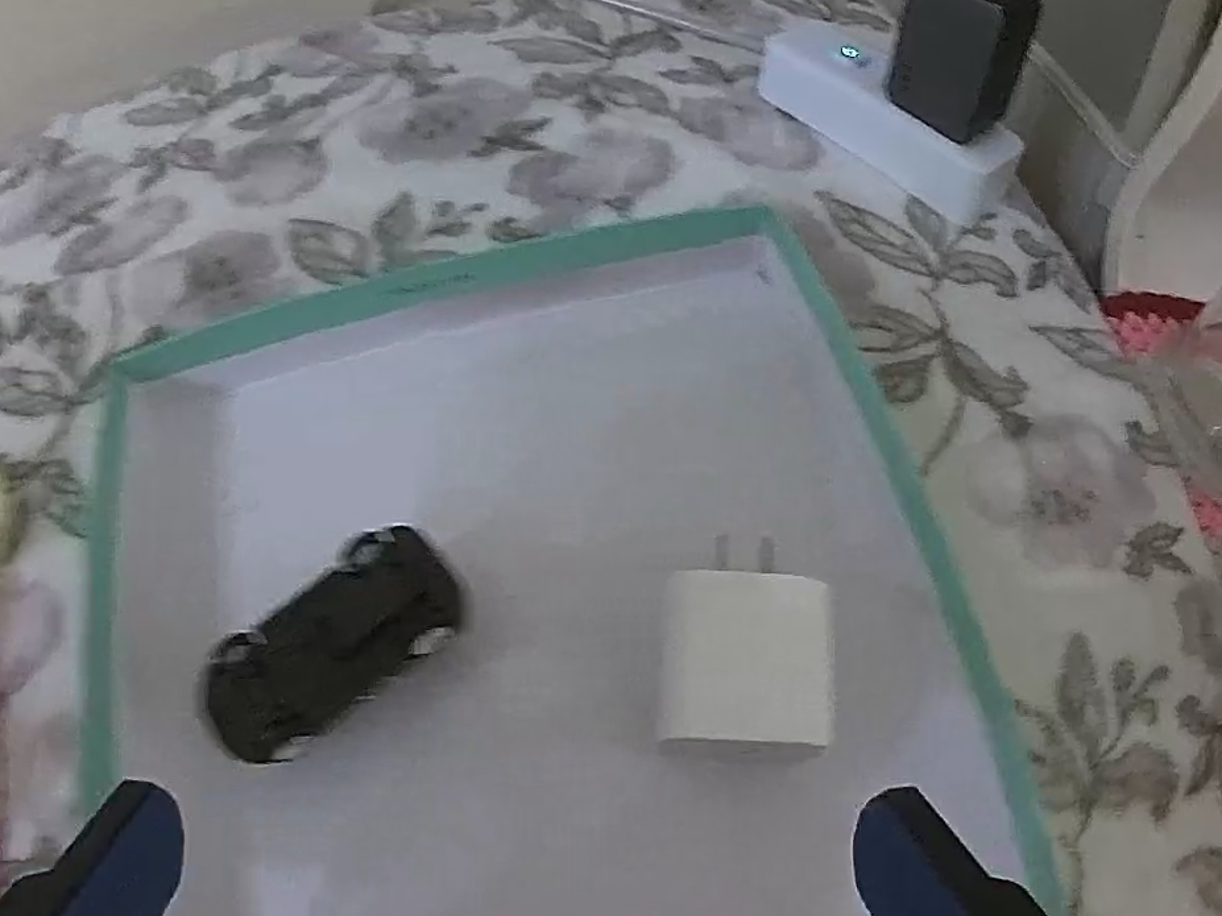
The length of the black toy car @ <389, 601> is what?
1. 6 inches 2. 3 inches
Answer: 2.
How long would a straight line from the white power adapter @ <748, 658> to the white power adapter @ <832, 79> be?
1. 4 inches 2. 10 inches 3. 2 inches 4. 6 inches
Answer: 2.
